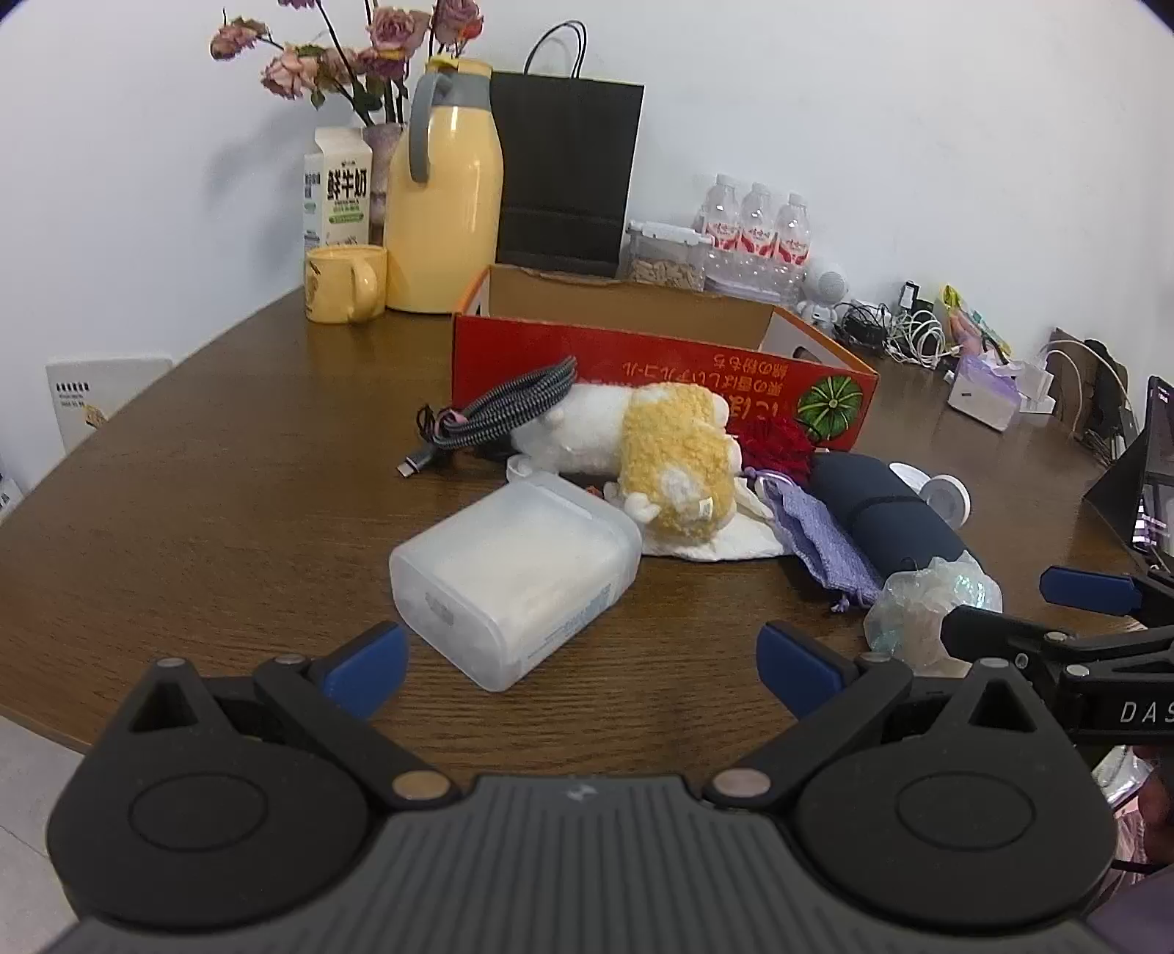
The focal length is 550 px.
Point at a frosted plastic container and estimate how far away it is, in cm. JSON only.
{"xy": [507, 577], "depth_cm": 18.8}
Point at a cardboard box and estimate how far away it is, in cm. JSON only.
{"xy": [613, 312], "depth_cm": 56.9}
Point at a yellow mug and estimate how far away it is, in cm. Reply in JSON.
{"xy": [344, 276], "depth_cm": 51.1}
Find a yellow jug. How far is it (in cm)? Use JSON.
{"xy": [446, 166], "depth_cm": 51.1}
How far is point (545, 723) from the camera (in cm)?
18.1
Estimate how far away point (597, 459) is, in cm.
29.5
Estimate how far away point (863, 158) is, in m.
0.724
